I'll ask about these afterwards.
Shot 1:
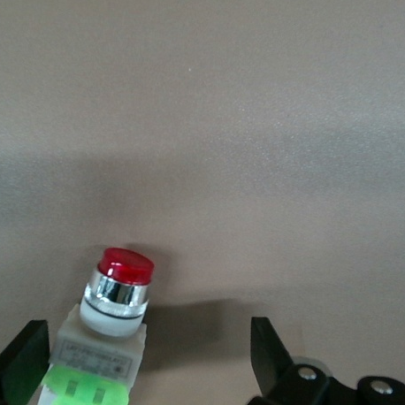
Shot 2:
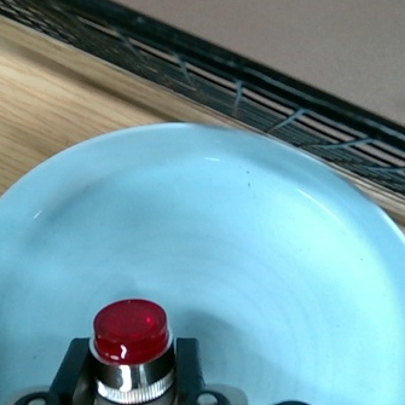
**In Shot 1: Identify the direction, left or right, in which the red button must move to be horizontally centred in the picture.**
right

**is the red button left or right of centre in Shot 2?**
left

